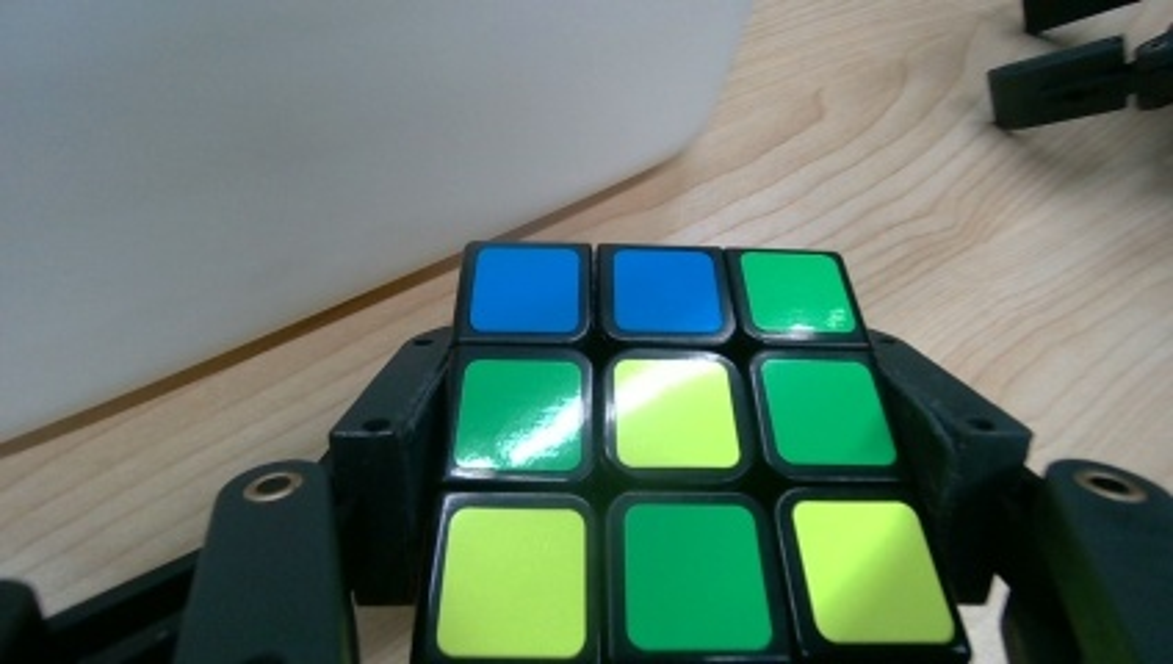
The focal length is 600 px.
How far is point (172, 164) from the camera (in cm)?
9.5
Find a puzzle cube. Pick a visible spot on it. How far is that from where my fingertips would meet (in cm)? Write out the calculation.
Where the fingertips would meet: pixel (641, 366), depth ≈ 11.2 cm
Puzzle cube: pixel (665, 457), depth ≈ 7.5 cm
Forward = object depth − fingertip depth = 7.5 − 11.2 = -3.7 cm
Right of the fingertips ≈ 0.0 cm
Down from the fingertips ≈ 0.9 cm
Straight-line distance = √(forward² + right² + down²) = √((-3.7)² + 0.0² + 0.9²) = 3.8 cm
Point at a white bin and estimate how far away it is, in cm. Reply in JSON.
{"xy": [278, 153], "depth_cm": 10.4}
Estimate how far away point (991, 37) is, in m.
0.267
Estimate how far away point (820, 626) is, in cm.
6.2
